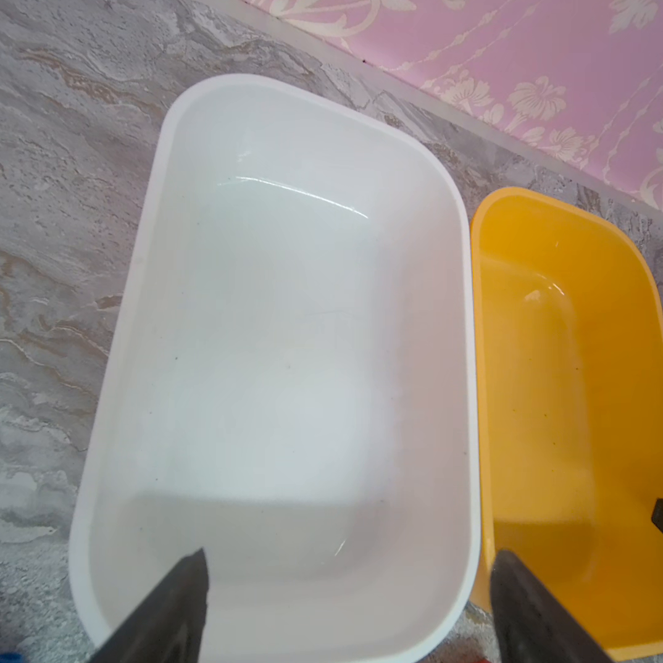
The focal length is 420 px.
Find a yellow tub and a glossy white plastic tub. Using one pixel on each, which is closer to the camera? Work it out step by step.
Yellow tub: pixel (578, 404), depth ≈ 32.1 cm
Glossy white plastic tub: pixel (286, 432), depth ≈ 23.2 cm
Depths: 23.2 < 32.1
Closer to the camera: glossy white plastic tub
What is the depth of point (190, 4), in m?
0.282
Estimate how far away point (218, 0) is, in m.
0.297
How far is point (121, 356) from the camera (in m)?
0.154
